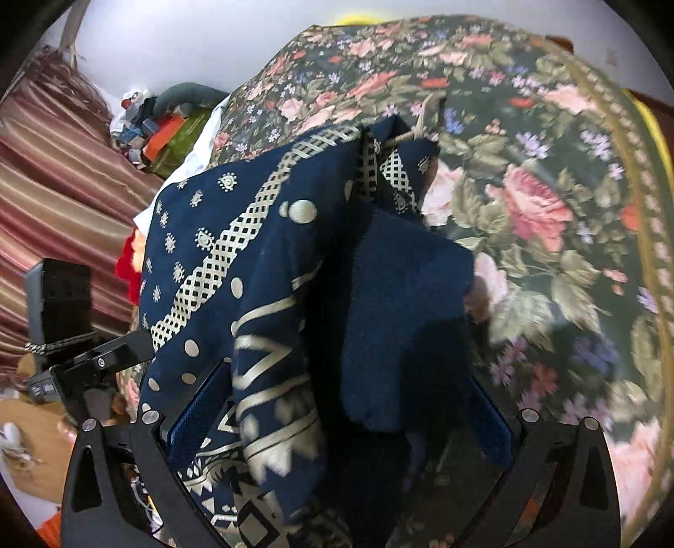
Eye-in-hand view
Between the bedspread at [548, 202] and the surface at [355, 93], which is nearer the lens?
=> The bedspread at [548, 202].
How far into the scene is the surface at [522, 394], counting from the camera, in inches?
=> 3.7 in.
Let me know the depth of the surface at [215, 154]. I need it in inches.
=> 17.5 in.
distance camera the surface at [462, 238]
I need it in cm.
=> 13.0 cm.
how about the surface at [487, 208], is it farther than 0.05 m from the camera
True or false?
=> True.
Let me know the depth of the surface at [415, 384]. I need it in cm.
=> 9.0 cm.
